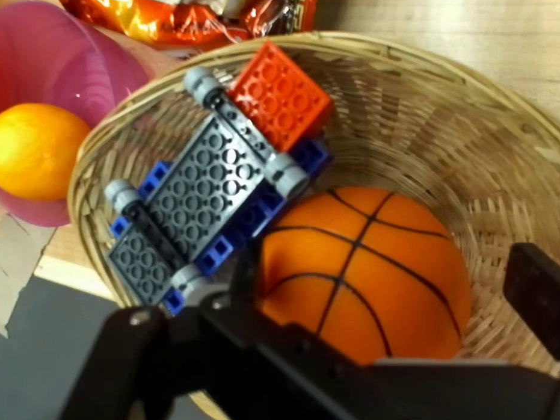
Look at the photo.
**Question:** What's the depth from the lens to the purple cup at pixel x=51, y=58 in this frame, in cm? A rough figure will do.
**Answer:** It's roughly 27 cm from the lens.

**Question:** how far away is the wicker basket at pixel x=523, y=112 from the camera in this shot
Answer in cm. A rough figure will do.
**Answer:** I'd estimate 13 cm.

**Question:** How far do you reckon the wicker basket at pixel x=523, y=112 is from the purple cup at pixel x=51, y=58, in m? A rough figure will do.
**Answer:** They're about 0.25 m apart.

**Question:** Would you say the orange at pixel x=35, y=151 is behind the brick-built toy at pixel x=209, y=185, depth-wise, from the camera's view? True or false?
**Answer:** true

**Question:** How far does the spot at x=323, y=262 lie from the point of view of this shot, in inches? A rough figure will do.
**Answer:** It's 6 in away.

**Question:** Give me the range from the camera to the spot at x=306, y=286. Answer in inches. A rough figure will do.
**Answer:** About 5 in.

